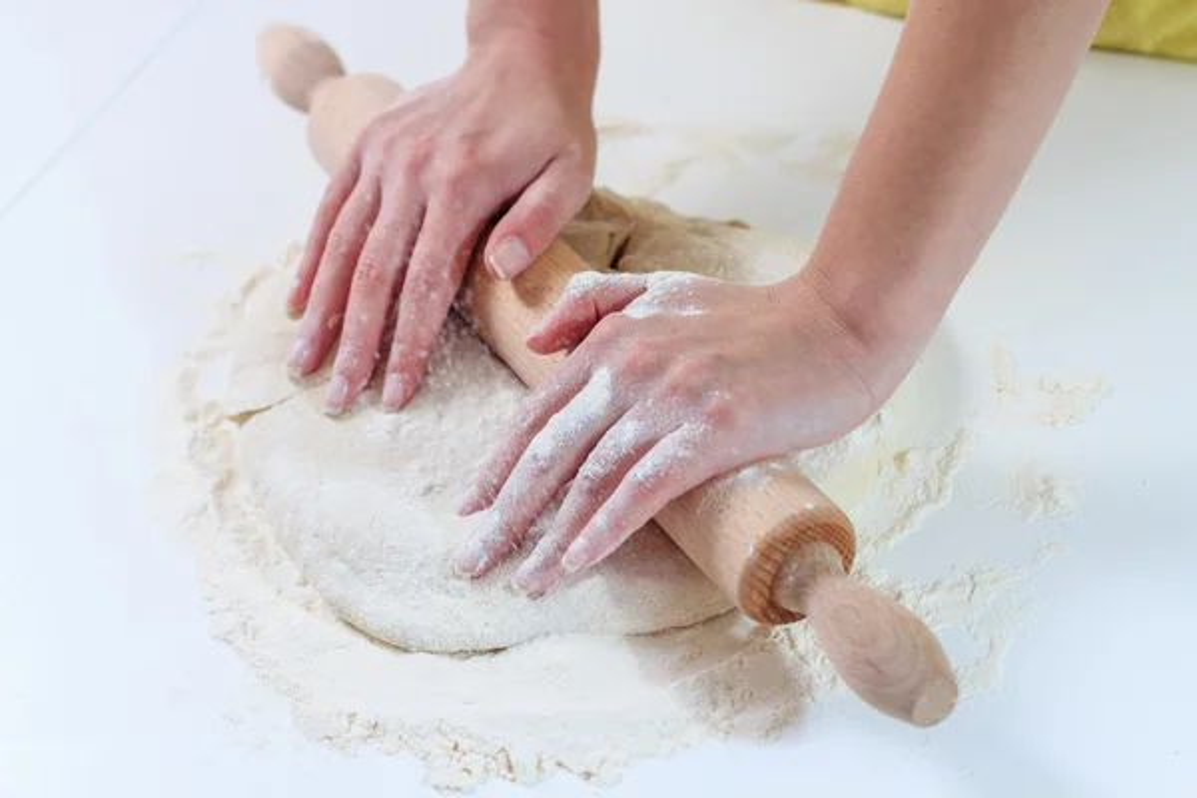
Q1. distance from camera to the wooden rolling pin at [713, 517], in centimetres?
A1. About 71.9 cm.

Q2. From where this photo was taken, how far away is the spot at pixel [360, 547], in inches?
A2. About 31.0 in.

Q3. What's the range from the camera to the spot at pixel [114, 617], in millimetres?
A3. About 804 mm.

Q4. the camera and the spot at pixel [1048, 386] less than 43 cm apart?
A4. No.

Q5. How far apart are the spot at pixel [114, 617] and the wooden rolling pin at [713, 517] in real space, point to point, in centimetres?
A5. About 26.6 cm.

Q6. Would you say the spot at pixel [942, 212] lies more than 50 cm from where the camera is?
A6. Yes.

